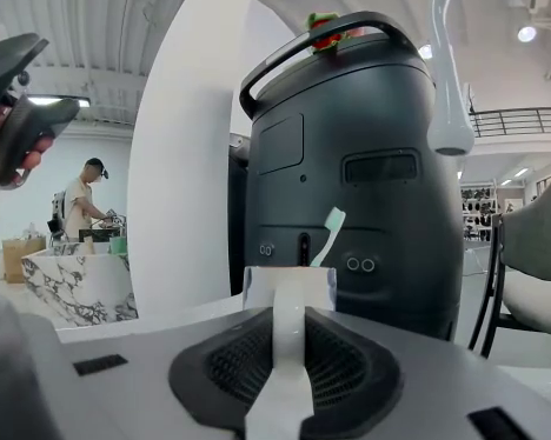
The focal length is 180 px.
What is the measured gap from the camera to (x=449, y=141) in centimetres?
6.9

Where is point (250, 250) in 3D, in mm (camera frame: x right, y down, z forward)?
(-72, 84, 495)

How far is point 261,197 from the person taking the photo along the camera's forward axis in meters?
0.456

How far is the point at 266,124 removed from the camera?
0.451m

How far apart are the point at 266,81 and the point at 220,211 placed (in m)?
0.411

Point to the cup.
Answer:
(322,288)

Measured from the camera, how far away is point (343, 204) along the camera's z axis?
0.296 meters

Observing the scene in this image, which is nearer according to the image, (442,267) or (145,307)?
(442,267)

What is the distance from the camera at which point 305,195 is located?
35.1cm

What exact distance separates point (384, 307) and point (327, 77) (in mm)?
468

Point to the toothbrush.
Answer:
(333, 227)

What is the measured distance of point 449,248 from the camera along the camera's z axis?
20.6cm

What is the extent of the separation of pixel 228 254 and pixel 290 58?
52.0 cm

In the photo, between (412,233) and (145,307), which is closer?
(412,233)

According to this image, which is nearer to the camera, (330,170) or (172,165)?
(330,170)

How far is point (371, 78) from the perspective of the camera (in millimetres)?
254

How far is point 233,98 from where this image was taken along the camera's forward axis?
0.523 m

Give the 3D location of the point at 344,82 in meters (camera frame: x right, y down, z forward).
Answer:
(0.132, -0.278, 0.288)

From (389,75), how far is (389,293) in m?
0.392
